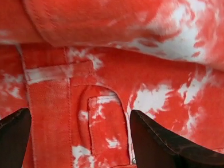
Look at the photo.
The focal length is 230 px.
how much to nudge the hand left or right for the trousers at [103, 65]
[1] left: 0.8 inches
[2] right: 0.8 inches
2
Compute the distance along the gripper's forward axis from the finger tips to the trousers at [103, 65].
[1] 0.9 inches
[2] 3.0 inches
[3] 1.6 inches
2
